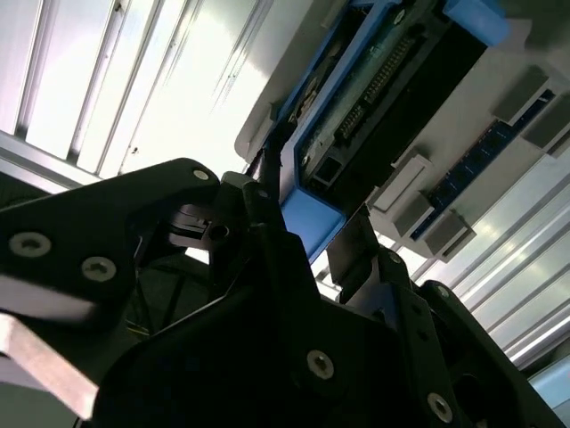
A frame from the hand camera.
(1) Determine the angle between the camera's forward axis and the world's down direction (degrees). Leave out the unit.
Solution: 30
